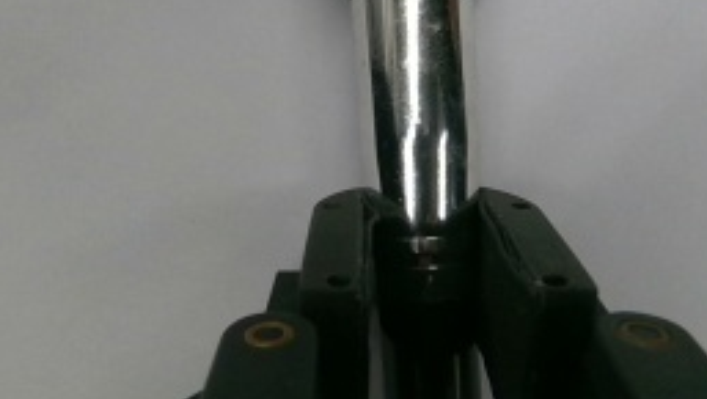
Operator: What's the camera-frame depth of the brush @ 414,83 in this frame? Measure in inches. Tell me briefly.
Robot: 3.5 in from the camera.
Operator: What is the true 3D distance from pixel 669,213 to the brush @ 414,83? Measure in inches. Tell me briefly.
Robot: Straight line: 2.3 in.
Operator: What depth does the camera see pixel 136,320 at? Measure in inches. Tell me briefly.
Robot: Looks like 4.5 in.
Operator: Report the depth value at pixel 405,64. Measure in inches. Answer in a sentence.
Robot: The camera is 3.5 in from pixel 405,64.
